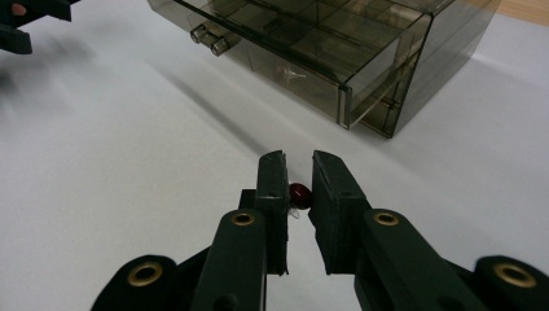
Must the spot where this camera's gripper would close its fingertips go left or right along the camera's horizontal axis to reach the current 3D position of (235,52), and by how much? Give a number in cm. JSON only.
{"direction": "left", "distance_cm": 3.5}

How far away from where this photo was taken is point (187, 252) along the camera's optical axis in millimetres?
195

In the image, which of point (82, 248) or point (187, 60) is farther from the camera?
point (187, 60)

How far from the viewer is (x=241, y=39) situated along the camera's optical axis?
0.557 ft

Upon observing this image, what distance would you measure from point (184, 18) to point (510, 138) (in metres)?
0.27

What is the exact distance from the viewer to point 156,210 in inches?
8.54

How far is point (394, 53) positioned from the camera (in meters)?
0.15

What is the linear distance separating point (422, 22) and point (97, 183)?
0.867 ft

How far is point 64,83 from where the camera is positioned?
336 millimetres

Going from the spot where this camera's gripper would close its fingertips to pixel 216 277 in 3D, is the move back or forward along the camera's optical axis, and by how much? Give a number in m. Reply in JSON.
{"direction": "back", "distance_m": 0.062}

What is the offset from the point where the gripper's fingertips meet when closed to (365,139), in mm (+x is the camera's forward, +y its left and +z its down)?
(118, -66, -20)

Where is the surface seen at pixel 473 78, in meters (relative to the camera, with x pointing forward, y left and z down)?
(0.253, -0.181, -0.070)

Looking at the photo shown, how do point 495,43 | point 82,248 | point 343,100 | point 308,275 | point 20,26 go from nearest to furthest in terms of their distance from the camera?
point 343,100, point 308,275, point 82,248, point 495,43, point 20,26

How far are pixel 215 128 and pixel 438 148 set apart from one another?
0.611 feet

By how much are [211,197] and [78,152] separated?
5.90 inches

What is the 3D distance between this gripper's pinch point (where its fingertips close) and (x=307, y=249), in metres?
0.09

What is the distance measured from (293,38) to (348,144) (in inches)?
3.85

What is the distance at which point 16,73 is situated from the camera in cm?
36.3

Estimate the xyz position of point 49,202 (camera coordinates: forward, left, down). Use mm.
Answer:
(235, 189, 40)

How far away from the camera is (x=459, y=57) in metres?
0.23

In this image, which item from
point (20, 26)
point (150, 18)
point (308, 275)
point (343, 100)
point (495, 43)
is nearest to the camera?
point (343, 100)

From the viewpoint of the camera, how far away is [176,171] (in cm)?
23.6

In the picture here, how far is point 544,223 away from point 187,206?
23.9cm

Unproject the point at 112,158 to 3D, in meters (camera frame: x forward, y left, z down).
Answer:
(0.255, 0.147, 0.003)

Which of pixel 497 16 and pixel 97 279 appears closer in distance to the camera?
pixel 97 279

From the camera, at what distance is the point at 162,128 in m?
0.27
